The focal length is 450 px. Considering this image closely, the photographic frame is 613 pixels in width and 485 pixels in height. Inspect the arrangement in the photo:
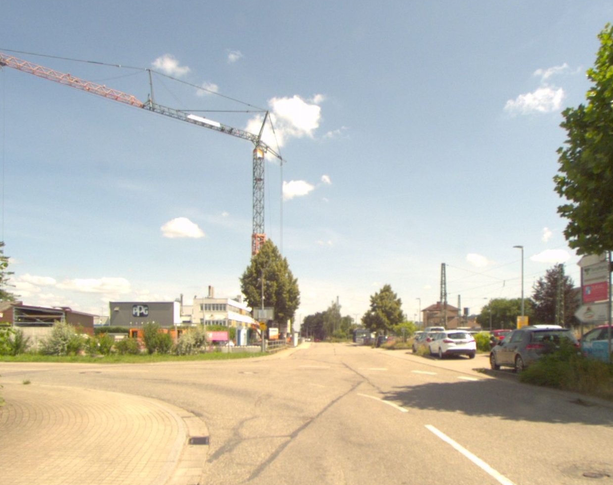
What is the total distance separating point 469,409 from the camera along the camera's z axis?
8.74 metres

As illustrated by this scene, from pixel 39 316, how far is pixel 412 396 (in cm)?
5345

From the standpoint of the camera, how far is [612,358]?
10.1 m

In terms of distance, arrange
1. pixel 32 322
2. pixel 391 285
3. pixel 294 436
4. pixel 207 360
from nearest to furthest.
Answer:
pixel 294 436 < pixel 207 360 < pixel 32 322 < pixel 391 285

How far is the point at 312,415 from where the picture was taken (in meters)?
8.58

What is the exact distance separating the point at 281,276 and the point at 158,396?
35.1 meters

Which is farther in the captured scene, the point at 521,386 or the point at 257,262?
the point at 257,262

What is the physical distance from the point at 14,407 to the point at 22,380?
24.1 ft

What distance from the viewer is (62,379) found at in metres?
15.5

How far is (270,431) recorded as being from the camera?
288 inches

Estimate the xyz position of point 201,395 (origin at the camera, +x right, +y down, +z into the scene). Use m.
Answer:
(-2.80, 4.07, 11.58)

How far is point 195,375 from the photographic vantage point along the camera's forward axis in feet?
55.8

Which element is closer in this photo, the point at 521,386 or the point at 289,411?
the point at 289,411

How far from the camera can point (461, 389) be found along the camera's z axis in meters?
11.7

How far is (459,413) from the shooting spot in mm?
8352

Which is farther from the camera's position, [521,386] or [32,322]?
[32,322]

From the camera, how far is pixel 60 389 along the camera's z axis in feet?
42.8

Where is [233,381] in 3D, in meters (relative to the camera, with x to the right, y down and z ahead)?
(-2.39, 4.59, 14.40)

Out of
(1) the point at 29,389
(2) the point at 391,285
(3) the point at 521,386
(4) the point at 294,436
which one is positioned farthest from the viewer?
(2) the point at 391,285

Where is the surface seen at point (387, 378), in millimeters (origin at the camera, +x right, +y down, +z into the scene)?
(2883, 4756, 15269)

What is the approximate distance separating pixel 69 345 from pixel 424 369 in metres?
24.9

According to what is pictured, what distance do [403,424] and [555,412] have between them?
317 cm

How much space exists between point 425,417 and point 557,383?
14.2 ft
